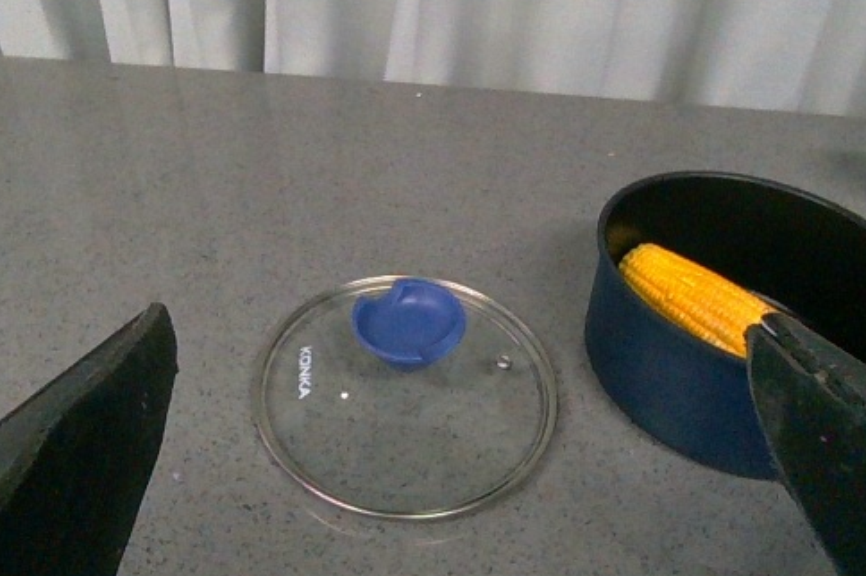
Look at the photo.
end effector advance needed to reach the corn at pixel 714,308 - 21.6 centimeters
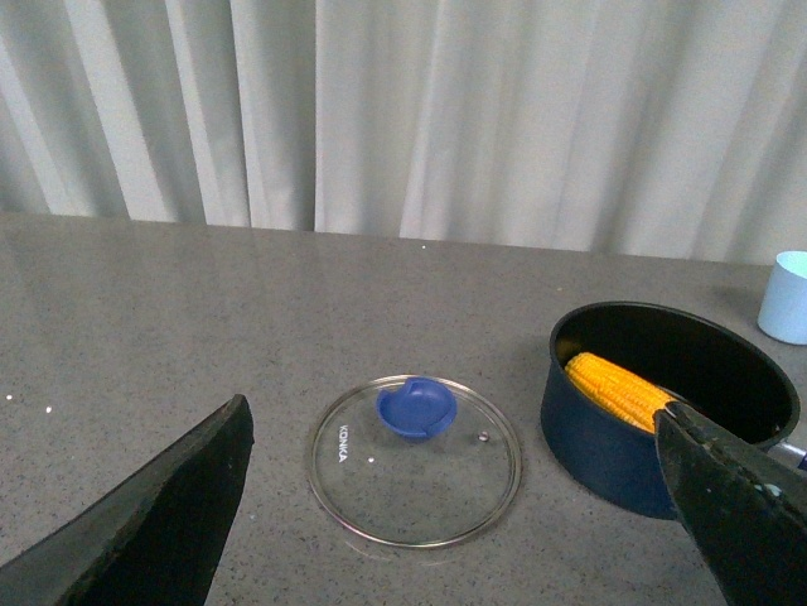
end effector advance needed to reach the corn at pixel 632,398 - 21.5 centimeters
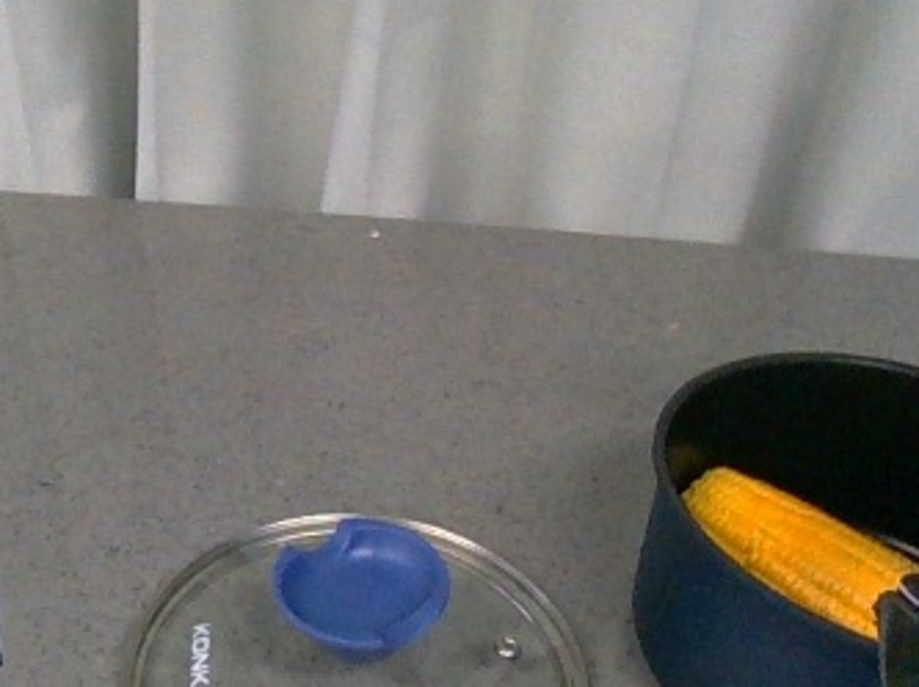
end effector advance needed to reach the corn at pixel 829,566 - 21.6 centimeters
